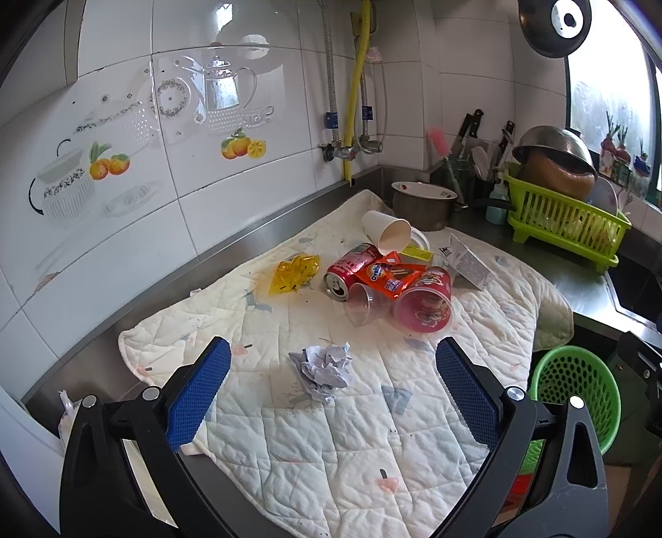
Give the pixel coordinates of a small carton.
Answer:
(468, 261)

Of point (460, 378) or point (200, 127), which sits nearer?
point (460, 378)

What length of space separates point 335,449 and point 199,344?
0.892 feet

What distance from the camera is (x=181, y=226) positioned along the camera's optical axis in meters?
0.36

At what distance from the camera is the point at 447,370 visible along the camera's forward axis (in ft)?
0.32

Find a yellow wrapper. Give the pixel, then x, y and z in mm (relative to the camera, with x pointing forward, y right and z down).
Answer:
(294,273), at (458, -70, 11)

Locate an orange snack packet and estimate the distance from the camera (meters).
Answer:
(389,277), 0.395 meters

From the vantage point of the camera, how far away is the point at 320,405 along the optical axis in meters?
0.29

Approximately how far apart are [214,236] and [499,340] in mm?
513

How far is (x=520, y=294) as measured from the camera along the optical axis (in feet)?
1.29

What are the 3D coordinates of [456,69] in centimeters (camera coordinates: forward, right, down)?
(62.0, 43.8, -70.6)

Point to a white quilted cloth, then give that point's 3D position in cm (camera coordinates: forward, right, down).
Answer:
[331, 435], at (25.4, -0.2, 19.7)

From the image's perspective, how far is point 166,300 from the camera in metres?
0.34

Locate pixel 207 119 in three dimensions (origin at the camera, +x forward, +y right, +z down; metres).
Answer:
(0.327, -0.204, -0.241)

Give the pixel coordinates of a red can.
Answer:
[350, 269]

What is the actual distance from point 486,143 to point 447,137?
15.6 cm

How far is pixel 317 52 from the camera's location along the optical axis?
43.6 centimetres

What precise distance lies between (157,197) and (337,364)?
35.2 centimetres

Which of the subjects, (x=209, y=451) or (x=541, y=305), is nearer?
(x=209, y=451)

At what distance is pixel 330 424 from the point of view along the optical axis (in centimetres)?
26.7

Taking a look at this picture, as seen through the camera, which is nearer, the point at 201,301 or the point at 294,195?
the point at 201,301

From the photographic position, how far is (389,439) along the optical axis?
243 millimetres

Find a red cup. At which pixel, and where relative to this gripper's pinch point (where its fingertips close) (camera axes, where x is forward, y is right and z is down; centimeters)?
[426, 306], offset (28.6, 16.1, 3.2)
